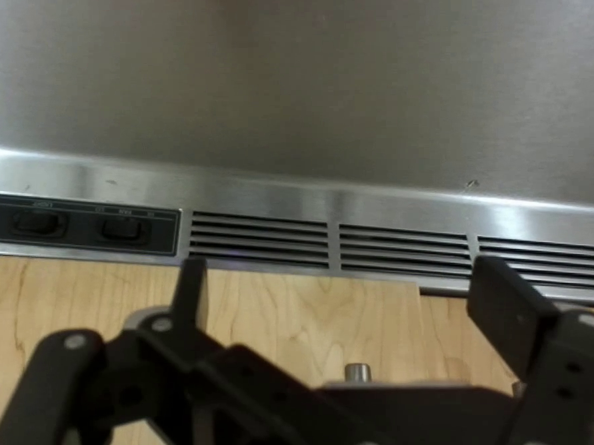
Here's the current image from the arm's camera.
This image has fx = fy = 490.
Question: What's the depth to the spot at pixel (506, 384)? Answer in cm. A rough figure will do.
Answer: Approximately 28 cm.

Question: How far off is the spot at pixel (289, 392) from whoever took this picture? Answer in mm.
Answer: About 85 mm from the camera.

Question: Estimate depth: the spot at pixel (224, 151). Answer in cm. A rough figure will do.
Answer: Roughly 30 cm.

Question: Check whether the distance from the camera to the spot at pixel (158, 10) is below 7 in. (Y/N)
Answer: N.

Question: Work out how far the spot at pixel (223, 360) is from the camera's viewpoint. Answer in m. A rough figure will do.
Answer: The camera is 0.09 m from the spot at pixel (223, 360).

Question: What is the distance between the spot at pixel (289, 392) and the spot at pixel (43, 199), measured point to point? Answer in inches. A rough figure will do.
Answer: Estimated: 10 in.

